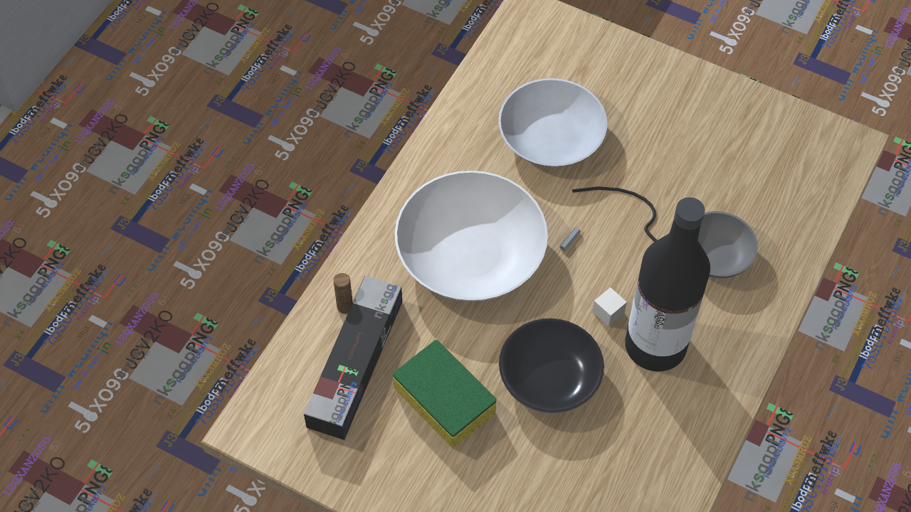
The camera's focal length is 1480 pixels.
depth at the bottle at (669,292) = 1.63m
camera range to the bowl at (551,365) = 1.78m
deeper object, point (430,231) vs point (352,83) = point (352,83)
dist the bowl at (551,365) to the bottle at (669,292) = 0.22m
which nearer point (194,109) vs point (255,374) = point (255,374)
